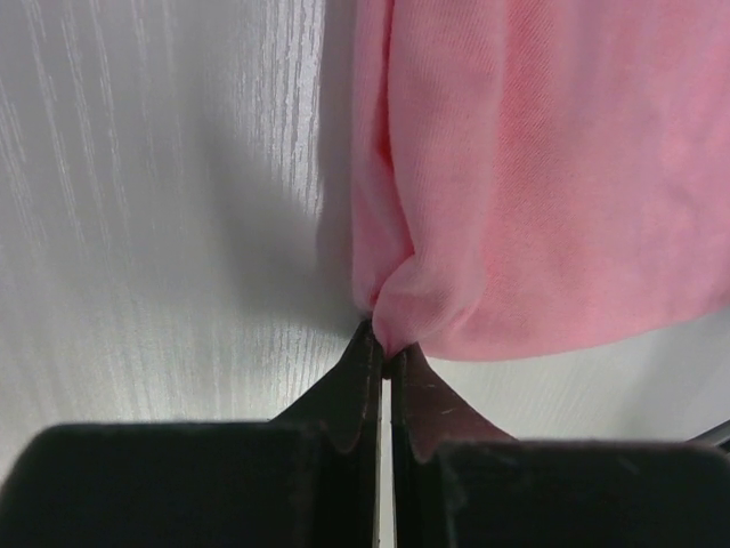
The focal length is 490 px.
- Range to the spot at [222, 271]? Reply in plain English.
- About 11.5 cm from the camera.
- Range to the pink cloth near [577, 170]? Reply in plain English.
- About 13.6 cm from the camera.
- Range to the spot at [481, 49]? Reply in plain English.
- About 10.2 cm from the camera.
